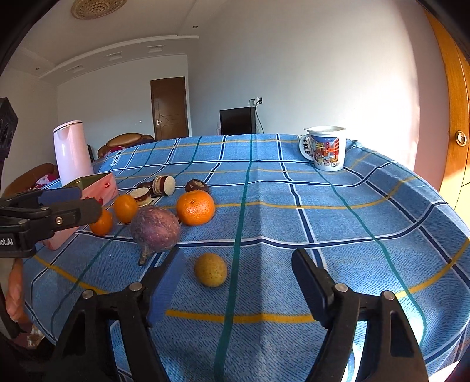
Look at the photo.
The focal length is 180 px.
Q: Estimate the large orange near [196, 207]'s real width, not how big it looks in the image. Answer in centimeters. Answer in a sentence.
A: Width-wise, the large orange near [196, 207] comes in at 4.7 centimeters.
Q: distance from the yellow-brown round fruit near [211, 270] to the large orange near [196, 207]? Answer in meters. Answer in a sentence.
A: From the yellow-brown round fruit near [211, 270] to the large orange near [196, 207] it is 0.088 meters.
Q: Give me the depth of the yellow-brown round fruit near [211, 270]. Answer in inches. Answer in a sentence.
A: The yellow-brown round fruit near [211, 270] appears at a camera distance of 4.9 inches.
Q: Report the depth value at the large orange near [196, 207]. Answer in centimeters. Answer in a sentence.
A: The depth of the large orange near [196, 207] is 19.5 centimeters.
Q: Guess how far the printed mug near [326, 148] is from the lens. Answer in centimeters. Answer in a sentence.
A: Measured from the camera, the printed mug near [326, 148] is 35.1 centimeters away.
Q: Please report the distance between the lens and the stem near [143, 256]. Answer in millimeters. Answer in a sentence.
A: The camera sees the stem near [143, 256] at a depth of 148 millimeters.
